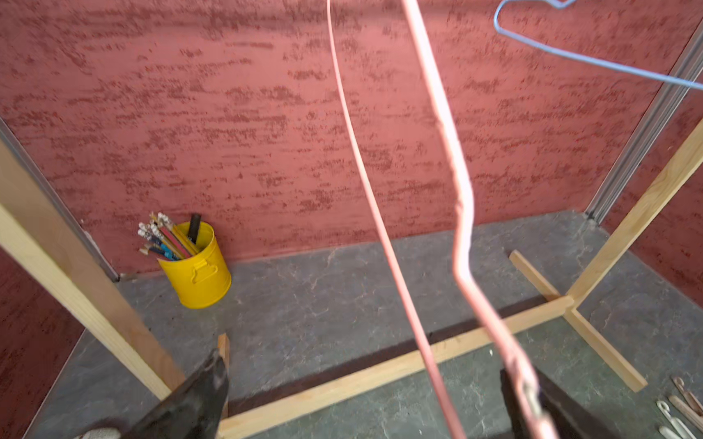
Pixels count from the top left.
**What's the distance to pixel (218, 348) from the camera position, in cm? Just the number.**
44.4

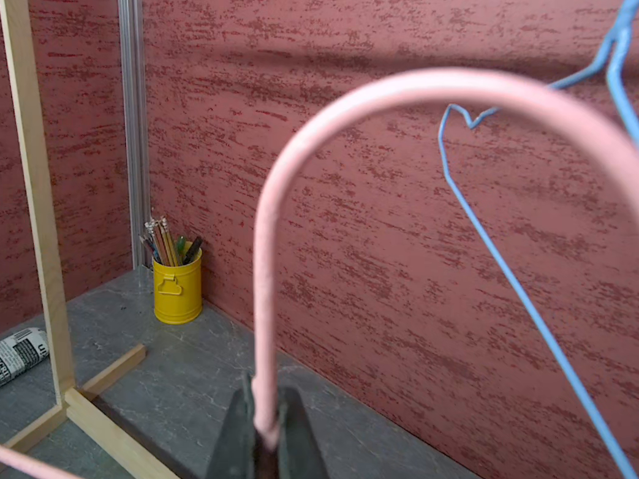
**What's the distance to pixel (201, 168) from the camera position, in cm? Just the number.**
75.0

